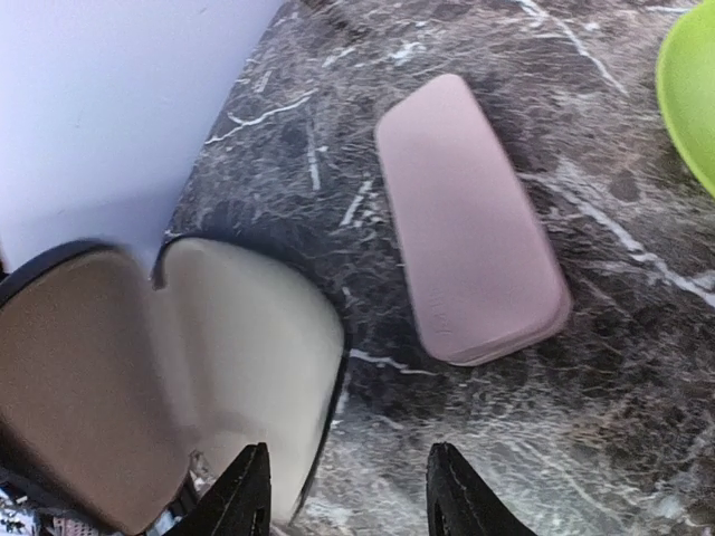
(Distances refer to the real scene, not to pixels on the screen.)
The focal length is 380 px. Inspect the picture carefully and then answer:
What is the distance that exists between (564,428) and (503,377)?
4.0 cm

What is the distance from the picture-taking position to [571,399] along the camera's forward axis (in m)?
0.143

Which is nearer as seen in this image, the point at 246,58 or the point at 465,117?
the point at 465,117

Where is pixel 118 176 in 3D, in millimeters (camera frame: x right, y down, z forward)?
(-378, -152, 546)

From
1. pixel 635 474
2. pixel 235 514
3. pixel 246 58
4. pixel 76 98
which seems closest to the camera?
pixel 235 514

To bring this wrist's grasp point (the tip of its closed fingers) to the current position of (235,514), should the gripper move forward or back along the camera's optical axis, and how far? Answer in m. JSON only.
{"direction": "back", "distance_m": 0.028}

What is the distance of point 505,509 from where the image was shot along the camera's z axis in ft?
0.198

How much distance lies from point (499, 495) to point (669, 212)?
153 millimetres

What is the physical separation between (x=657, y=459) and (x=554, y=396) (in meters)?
0.057

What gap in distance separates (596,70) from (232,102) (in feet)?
1.724

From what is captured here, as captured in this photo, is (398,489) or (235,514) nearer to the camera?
(235,514)

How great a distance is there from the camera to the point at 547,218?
17.4 cm

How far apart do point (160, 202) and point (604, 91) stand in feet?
2.082

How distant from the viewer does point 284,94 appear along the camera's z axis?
424 millimetres

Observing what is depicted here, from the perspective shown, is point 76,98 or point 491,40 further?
point 76,98

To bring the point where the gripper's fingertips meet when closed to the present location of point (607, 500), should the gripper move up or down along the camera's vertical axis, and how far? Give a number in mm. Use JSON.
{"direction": "down", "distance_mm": 46}

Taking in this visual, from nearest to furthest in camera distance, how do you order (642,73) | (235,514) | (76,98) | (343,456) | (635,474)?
(235,514) → (635,474) → (642,73) → (343,456) → (76,98)

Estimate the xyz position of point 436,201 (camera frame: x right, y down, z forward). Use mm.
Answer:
(45, -34, 188)

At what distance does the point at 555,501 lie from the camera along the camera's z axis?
5.16 inches

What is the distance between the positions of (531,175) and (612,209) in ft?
0.163

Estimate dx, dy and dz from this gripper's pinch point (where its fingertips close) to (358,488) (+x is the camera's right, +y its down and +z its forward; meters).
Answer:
(0.006, 0.080, 0.112)

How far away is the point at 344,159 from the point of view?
0.303m

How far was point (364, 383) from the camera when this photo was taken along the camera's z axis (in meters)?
0.226

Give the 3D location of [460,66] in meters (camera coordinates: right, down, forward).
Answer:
(0.082, -0.146, 0.242)

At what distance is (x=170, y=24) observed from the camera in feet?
1.698

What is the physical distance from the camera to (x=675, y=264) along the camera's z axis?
0.124 meters

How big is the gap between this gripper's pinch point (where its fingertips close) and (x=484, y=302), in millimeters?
93
